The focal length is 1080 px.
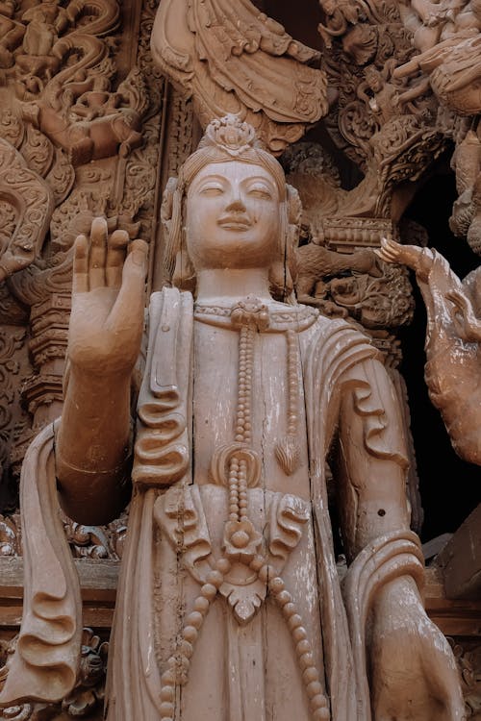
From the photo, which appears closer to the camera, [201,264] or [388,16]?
[201,264]

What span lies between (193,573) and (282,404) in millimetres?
612

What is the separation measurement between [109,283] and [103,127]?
2.70 m

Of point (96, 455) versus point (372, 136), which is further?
point (372, 136)

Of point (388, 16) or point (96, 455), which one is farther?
point (388, 16)

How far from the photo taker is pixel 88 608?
11.3 feet

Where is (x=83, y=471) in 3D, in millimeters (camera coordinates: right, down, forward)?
(-429, 303, 2947)

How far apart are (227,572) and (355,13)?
11.1 feet

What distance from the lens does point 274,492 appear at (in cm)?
293

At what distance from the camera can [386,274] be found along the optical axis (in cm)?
504

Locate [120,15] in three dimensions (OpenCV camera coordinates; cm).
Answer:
(-66, -191, 599)

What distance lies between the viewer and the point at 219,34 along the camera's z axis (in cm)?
497

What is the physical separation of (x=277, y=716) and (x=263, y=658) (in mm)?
142

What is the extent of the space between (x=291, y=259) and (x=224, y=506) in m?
1.12

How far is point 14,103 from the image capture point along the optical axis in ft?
18.3

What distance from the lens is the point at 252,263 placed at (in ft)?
11.4

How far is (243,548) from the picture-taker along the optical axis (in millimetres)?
2736

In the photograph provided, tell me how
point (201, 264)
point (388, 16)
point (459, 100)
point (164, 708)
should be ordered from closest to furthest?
point (164, 708)
point (201, 264)
point (459, 100)
point (388, 16)

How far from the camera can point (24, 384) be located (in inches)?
189

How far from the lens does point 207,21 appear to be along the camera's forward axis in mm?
4984

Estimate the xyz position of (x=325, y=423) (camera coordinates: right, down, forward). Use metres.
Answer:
(0.25, 0.18, 3.16)

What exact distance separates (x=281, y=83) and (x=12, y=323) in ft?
5.51

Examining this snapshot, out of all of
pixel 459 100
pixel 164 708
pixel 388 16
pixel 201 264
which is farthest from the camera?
pixel 388 16
